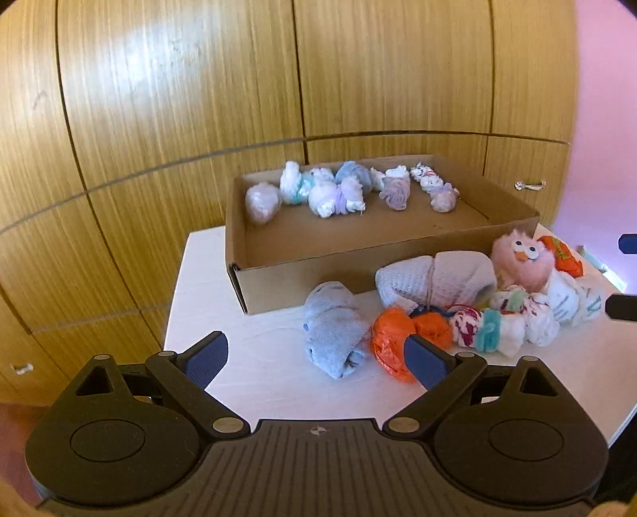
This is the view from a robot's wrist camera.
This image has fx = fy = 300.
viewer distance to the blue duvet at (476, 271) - Blue duvet not visible.
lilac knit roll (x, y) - (434, 278)
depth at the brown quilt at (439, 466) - Not in this picture.
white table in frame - Yep.
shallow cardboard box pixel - (303, 275)
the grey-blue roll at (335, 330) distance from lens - 16.9 cm.
